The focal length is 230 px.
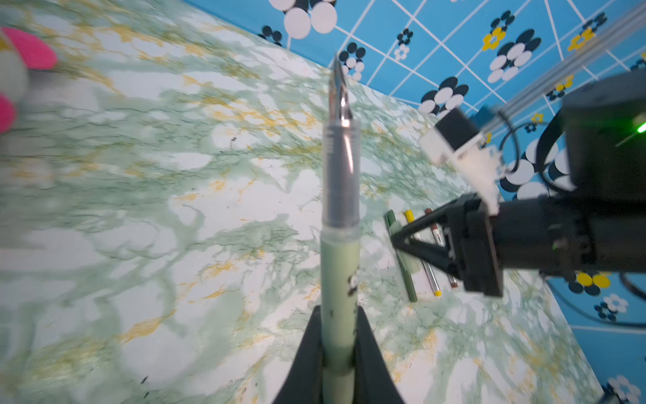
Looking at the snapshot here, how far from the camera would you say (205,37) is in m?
0.369

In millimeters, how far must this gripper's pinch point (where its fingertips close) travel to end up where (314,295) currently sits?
192

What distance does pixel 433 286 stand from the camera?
37.2 cm

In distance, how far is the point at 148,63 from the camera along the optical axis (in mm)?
297

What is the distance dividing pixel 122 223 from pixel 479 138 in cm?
33.0

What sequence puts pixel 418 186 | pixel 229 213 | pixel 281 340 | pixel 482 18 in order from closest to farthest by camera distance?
1. pixel 281 340
2. pixel 229 213
3. pixel 418 186
4. pixel 482 18

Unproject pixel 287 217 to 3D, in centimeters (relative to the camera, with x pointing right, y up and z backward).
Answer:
(-6.6, -3.7, -30.0)

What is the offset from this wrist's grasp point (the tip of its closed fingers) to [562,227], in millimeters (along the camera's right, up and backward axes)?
(162, 24, -68)

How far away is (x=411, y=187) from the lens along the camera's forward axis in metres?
0.476

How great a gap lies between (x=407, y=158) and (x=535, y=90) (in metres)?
0.542

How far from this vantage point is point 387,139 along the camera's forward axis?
1.682 ft

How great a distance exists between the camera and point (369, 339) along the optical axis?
0.074 meters

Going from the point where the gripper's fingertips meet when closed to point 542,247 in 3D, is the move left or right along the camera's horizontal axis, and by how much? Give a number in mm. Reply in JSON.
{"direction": "right", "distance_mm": 153}

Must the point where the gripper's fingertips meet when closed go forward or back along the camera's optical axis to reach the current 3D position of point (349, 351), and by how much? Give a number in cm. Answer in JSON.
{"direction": "back", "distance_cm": 2.5}

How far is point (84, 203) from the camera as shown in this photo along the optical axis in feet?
0.668

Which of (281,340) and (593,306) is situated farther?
(593,306)

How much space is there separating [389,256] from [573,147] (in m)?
0.255

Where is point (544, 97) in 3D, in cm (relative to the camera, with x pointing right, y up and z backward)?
(64.6, 26.2, -70.5)

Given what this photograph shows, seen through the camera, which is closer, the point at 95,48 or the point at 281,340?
the point at 281,340

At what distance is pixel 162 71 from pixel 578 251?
46.8cm

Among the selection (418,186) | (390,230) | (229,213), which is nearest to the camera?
(229,213)

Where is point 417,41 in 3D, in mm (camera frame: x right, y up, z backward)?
(193, 329, -547)

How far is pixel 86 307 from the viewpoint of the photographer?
0.177 meters

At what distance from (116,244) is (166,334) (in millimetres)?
87

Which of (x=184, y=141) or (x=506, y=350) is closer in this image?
(x=184, y=141)

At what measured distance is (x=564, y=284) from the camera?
23.90 inches

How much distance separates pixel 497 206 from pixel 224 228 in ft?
0.890
